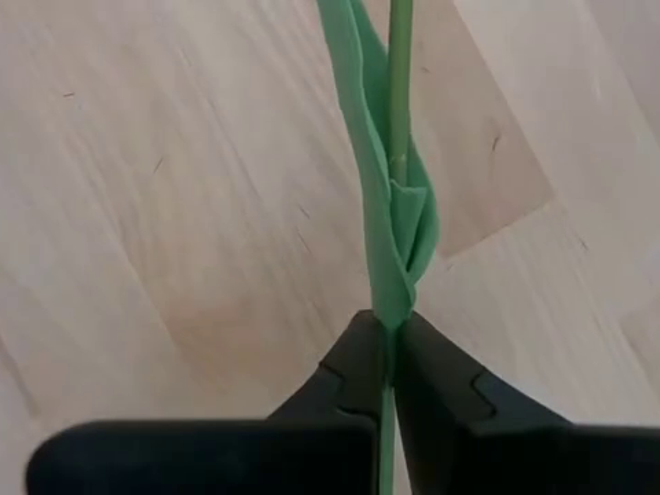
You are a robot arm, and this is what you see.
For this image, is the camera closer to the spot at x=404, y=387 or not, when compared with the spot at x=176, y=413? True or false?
True
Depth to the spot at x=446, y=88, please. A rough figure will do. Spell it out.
One hundred fifty-six millimetres
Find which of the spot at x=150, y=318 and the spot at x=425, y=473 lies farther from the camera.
The spot at x=150, y=318
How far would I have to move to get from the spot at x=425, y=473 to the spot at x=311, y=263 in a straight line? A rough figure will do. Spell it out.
Eighty-six millimetres
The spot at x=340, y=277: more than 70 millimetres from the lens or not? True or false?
True
